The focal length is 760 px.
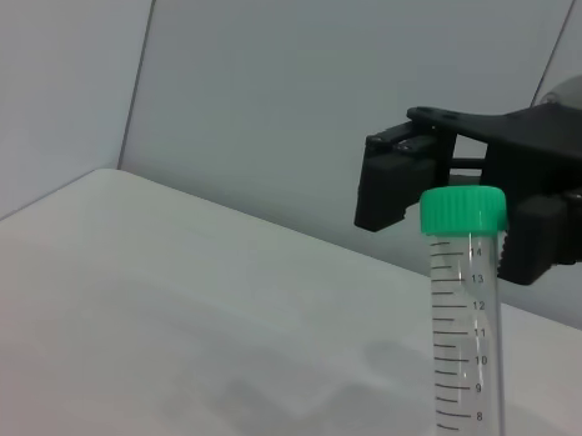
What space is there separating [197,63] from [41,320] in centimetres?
34.7

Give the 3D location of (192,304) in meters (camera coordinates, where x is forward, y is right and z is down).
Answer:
(0.573, -0.074, 0.065)

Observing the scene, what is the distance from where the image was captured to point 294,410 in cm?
48.8

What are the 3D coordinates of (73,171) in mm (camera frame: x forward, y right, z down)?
(691, -198, -42)

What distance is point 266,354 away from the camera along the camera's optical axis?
539 millimetres

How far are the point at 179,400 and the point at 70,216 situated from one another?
0.247 meters

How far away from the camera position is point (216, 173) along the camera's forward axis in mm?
787

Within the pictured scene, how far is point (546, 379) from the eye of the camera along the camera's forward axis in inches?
24.99

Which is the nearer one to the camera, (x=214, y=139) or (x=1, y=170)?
(x=1, y=170)

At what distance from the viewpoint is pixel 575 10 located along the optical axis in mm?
676

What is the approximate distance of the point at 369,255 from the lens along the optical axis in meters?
0.782

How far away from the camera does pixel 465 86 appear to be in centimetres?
71.3

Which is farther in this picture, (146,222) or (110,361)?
(146,222)

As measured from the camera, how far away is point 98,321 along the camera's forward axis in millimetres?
514

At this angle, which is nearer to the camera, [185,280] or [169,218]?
[185,280]

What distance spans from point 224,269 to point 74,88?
197mm

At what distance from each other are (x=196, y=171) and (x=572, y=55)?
14.95 inches

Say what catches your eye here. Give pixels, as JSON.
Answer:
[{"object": "tube", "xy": [467, 365]}]
